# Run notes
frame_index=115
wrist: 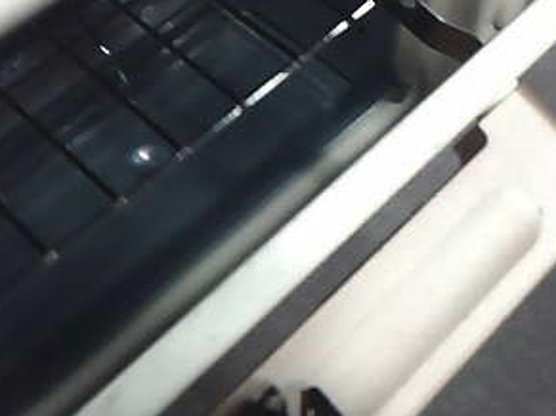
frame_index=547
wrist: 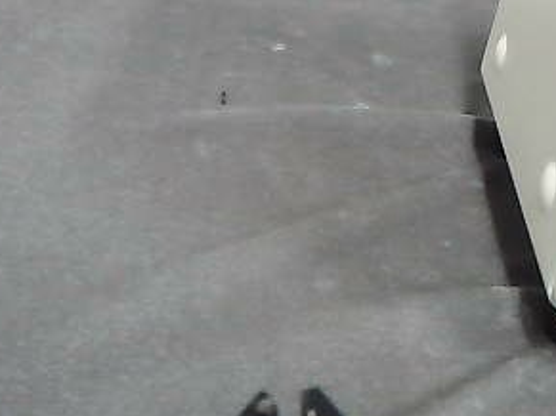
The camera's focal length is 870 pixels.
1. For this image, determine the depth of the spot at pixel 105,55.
49.1 cm
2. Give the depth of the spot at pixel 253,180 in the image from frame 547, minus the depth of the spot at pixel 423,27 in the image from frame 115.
15.8 cm
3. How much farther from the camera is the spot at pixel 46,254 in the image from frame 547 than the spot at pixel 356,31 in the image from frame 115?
6.5 cm
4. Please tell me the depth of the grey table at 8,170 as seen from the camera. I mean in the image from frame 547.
38.2 cm
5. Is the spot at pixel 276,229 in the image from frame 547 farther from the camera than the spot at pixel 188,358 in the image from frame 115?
yep
